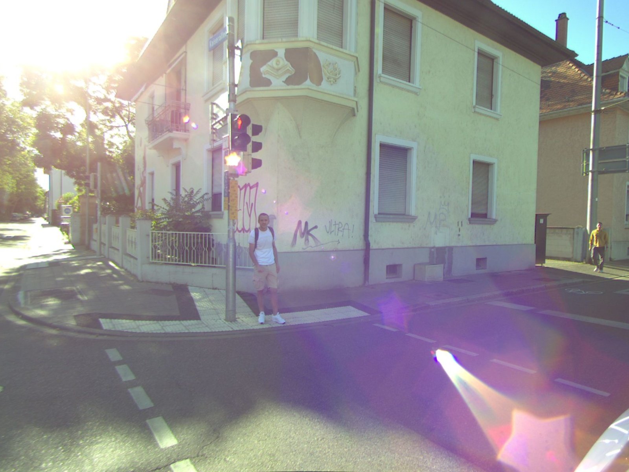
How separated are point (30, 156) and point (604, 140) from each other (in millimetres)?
29234

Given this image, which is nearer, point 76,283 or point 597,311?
point 597,311

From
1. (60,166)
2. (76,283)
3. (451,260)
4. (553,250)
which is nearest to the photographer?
(76,283)

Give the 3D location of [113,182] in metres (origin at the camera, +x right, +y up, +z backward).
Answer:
(-12.00, 3.08, -23.17)

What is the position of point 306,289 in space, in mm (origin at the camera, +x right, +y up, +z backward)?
(-175, -1120, -8459)

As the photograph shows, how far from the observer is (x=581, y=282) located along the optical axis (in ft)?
38.0

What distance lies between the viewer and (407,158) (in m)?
10.5

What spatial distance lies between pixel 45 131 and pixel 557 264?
24.4 meters

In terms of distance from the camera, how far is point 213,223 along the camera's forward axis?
10946 millimetres

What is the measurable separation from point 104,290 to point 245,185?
3.70m

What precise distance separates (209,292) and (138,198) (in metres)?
13.1

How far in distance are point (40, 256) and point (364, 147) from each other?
540 inches

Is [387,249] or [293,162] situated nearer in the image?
[293,162]

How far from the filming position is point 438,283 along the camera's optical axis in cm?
969

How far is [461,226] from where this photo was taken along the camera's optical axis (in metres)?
11.8

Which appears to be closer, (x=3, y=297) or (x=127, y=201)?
(x=3, y=297)

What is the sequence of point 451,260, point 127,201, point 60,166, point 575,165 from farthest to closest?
1. point 127,201
2. point 60,166
3. point 575,165
4. point 451,260

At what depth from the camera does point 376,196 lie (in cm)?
965

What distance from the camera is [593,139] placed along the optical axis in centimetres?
1956

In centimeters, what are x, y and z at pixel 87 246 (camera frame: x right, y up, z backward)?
(-1068, -48, -1824)

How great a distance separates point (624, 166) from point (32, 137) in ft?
96.2

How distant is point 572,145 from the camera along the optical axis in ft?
66.5

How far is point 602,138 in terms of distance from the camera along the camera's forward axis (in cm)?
1635
